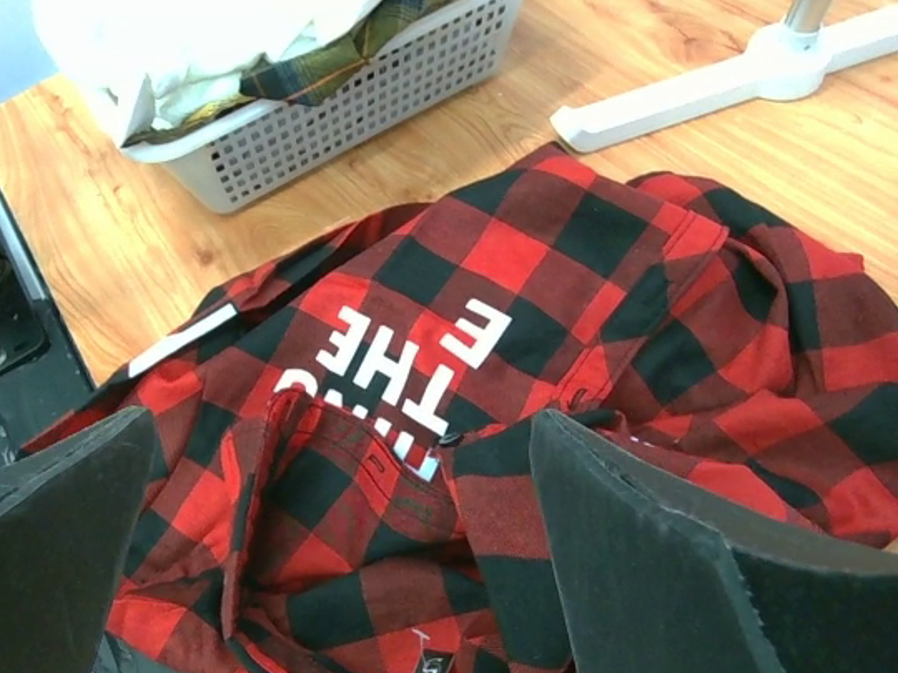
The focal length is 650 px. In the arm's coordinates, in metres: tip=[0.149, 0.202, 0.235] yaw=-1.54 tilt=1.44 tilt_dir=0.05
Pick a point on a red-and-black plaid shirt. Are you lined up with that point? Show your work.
Red-and-black plaid shirt: pixel (341, 510)
Where the gripper would land if lowered vertically: (414, 594)
Error right in the picture ≈ -0.040 m
Error up in the picture ≈ 0.048 m
Picture right, in the arm's axes = (cos(yaw), sin(yaw)) = (cos(-1.54), sin(-1.54)) = (0.031, -1.000)
Picture up, in the arm's axes = (-sin(yaw), cos(yaw)) = (1.000, 0.031)
Move = error right × picture right + error up × picture up = -0.040 × (0.031, -1.000) + 0.048 × (1.000, 0.031) = (0.047, 0.041) m
Goal = tip + move = (0.149, 0.202) + (0.047, 0.041) = (0.196, 0.243) m
Length of the move = √(0.047² + 0.041²) = 0.062 m
Lined up (within 0.02 m)? 0.062 ≥ 0.02, so no
